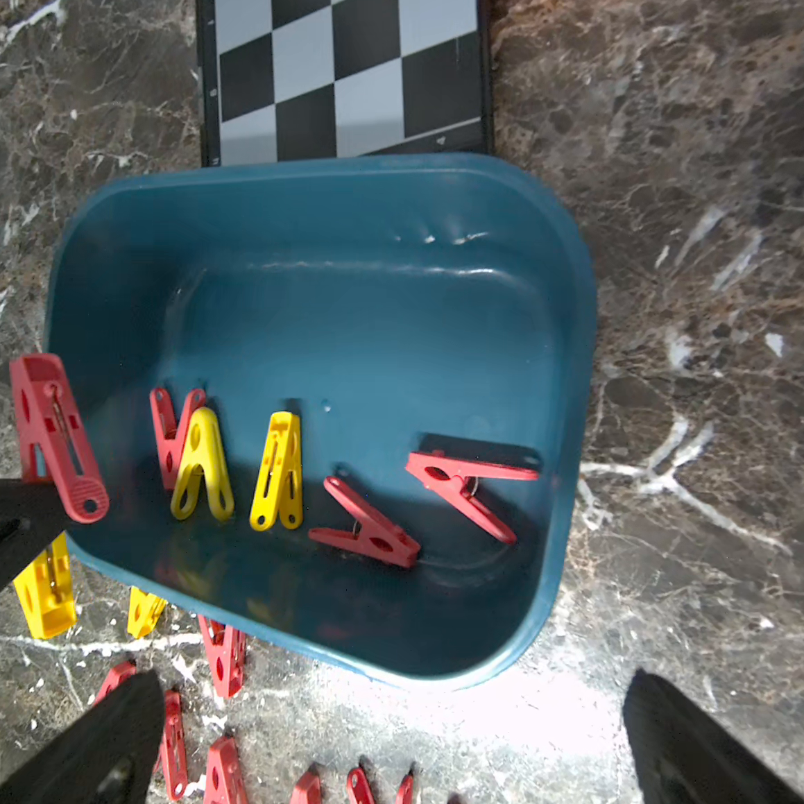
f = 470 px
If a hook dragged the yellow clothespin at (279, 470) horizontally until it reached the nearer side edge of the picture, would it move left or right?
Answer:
Left.
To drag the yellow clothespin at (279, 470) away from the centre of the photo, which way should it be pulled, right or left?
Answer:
Left.
